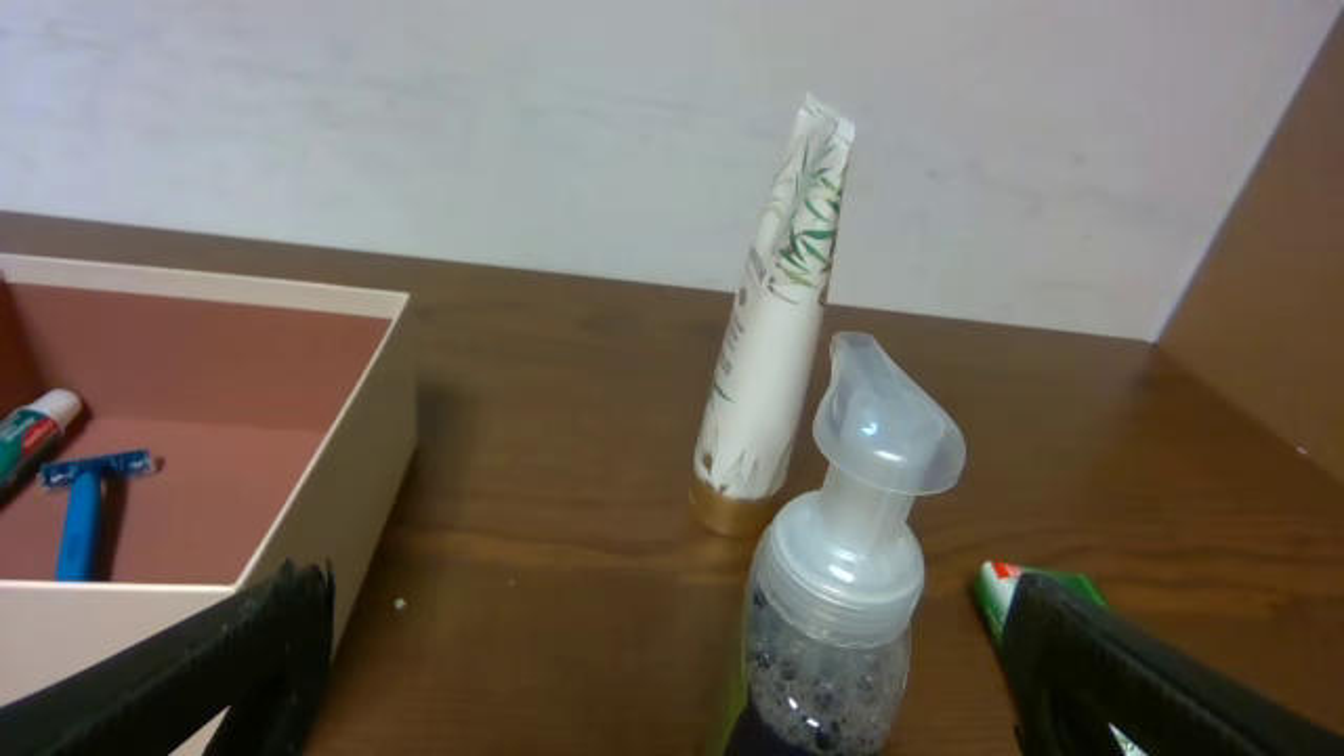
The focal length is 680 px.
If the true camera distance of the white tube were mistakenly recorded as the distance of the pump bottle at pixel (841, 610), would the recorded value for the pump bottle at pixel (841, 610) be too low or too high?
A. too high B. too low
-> A
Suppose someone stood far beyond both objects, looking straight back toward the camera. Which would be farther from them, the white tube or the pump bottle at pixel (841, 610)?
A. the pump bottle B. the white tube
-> A
